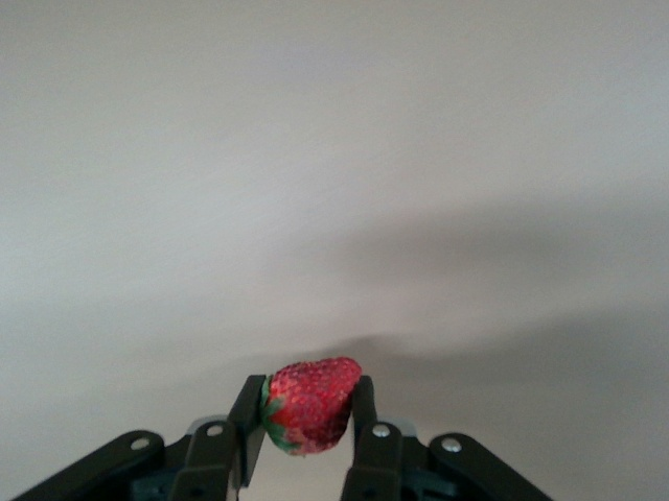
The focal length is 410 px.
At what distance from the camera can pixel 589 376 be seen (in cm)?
18.1

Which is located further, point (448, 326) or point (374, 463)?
point (448, 326)

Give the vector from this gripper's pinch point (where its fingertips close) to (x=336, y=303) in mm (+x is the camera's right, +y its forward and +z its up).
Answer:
(10, 29, 35)

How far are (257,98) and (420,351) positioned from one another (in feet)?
0.464

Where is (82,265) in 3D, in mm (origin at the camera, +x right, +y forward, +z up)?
(-132, 208, -7)

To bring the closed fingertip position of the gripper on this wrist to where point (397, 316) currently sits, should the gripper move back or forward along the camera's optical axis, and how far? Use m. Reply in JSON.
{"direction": "forward", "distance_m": 0.026}

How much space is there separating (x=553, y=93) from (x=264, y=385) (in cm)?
16.9

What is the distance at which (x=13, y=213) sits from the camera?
0.690 feet

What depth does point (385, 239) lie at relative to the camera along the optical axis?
18.7cm

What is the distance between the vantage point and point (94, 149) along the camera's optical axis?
0.202 metres

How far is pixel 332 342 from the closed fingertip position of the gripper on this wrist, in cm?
3.6

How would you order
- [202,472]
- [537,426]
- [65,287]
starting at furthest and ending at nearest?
[65,287] → [537,426] → [202,472]

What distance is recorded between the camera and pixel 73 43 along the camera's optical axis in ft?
0.654

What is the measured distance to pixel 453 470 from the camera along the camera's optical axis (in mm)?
99

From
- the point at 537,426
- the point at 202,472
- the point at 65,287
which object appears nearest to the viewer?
the point at 202,472

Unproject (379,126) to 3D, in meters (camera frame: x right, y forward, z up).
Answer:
(0.019, 0.184, 0.057)

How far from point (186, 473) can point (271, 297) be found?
0.355 ft

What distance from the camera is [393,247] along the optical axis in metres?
0.187

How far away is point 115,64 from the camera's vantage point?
0.647 feet

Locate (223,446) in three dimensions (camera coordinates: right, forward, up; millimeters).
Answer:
(-31, 110, -53)

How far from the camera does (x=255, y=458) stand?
14.2cm

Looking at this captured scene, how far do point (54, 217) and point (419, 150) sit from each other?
0.187 meters

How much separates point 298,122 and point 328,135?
16mm

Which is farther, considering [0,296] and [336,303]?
[0,296]

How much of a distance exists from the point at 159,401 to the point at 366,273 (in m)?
0.127

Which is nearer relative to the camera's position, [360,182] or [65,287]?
[360,182]

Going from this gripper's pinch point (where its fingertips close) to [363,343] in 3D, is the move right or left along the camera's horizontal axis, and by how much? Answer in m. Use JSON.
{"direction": "right", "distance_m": 0.023}
